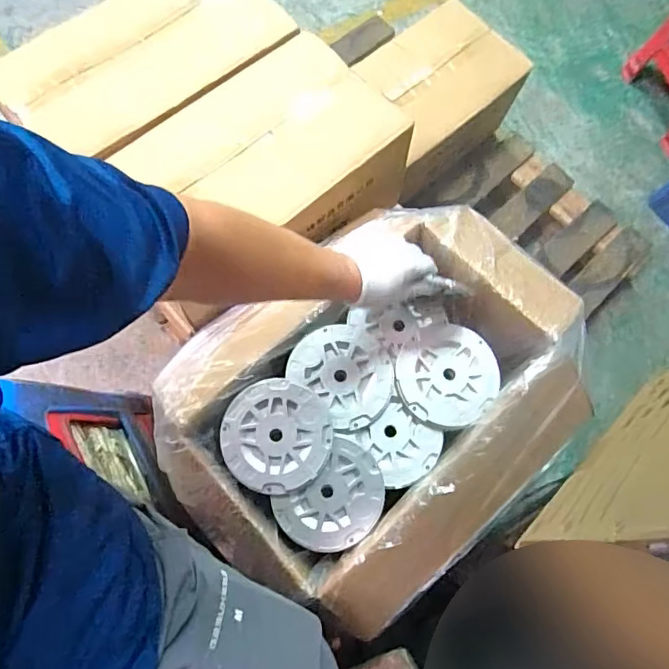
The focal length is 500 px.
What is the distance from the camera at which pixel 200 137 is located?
73.1 cm

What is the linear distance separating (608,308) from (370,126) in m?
0.865

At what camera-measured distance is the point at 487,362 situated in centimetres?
67.7

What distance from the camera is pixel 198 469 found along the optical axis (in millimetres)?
610

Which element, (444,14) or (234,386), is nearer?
(234,386)

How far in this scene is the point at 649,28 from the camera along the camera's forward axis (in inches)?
59.30

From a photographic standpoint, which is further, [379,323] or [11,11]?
[11,11]

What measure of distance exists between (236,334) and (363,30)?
40.89 inches

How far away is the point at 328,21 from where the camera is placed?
1.579 metres

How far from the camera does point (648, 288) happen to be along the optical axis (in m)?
1.276

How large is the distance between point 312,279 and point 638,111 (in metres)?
1.440

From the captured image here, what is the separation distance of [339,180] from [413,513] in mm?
461

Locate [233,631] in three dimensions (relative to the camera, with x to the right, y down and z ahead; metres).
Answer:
(-0.087, 0.257, 0.435)

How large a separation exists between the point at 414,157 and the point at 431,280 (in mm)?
535

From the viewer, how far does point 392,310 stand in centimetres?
69.6

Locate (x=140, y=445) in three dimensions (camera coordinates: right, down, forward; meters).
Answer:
(-0.322, 0.184, 0.835)

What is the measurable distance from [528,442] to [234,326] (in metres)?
0.420

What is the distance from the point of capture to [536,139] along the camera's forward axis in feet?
4.802

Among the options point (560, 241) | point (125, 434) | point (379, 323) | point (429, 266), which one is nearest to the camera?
point (429, 266)

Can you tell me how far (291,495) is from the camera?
62.0 centimetres

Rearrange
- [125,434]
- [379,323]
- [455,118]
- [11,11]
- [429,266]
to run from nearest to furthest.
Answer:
[429,266], [379,323], [125,434], [455,118], [11,11]

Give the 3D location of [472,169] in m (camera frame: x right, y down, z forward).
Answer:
(0.333, -0.397, 1.216)

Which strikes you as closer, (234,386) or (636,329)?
(234,386)
